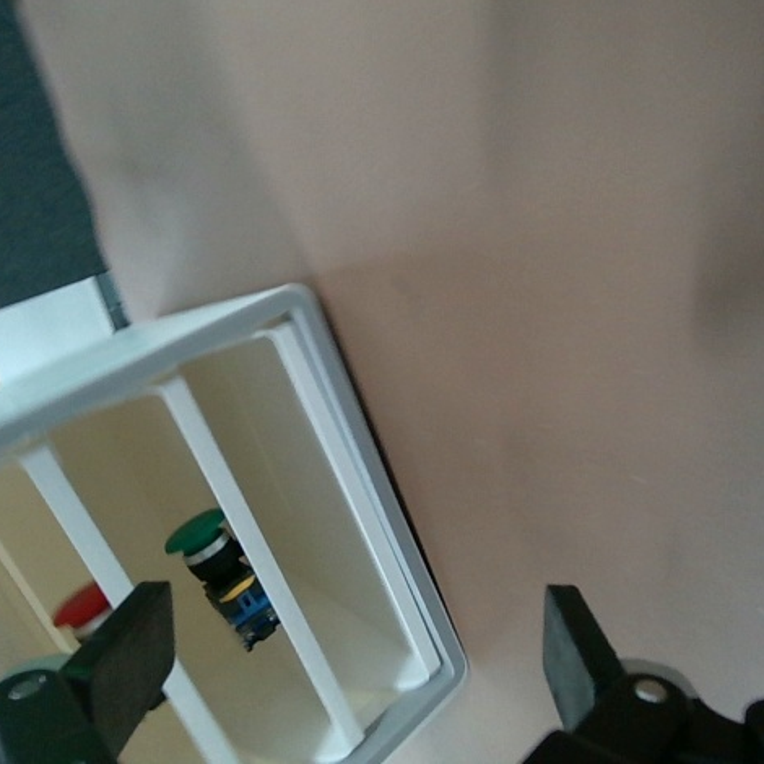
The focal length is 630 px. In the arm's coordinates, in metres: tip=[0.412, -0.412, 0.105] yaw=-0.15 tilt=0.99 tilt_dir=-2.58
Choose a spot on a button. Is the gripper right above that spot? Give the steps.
Button: at (83, 608)
Spot straight below the gripper: (611, 421)
Offset right in the picture ≈ -0.192 m
Offset up in the picture ≈ -0.166 m
Picture right, in the arm's axes = (cos(yaw), sin(yaw)) = (cos(-0.15), sin(-0.15)) = (0.989, -0.149)
Picture up, in the arm's axes = (-sin(yaw), cos(yaw)) = (0.149, 0.989)
Move = offset right * picture right + offset up * picture up = -0.192 * (0.989, -0.149) + (-0.166) * (0.149, 0.989) = (-0.215, -0.136) m
Goal = tip + move = (0.412, -0.412) + (-0.215, -0.136) = (0.197, -0.548) m
Distance to move = sqrt((-0.215)^2 + (-0.136)^2) = 0.254 m
Lined up (within 0.02 m)? 0.254 >= 0.02, so no
